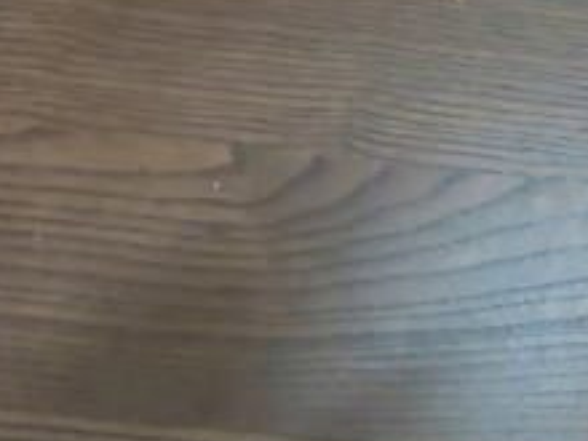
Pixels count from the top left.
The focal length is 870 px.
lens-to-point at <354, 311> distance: 15.0 inches
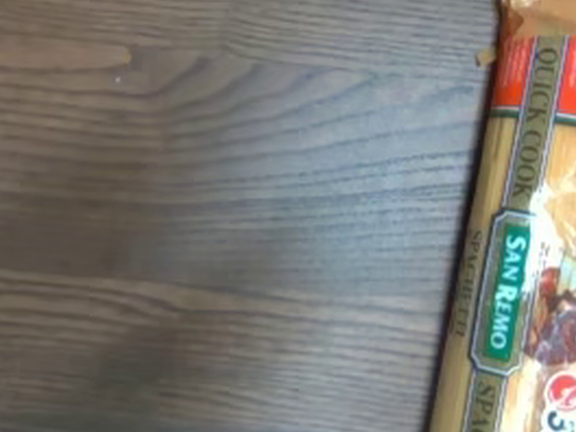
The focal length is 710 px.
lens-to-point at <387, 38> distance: 15.1 inches
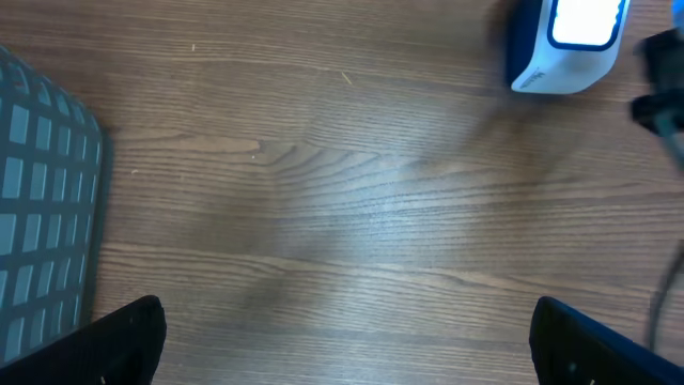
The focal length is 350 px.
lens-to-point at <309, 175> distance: 15.1 inches
